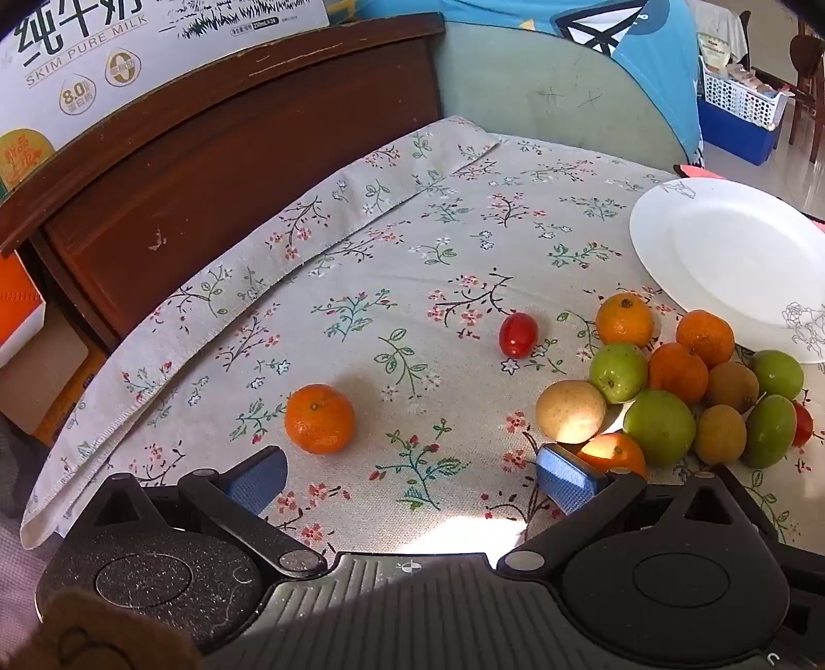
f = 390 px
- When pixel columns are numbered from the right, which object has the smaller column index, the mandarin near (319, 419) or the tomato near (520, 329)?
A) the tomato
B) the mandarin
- A
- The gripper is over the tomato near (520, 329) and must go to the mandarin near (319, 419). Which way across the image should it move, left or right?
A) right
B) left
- B
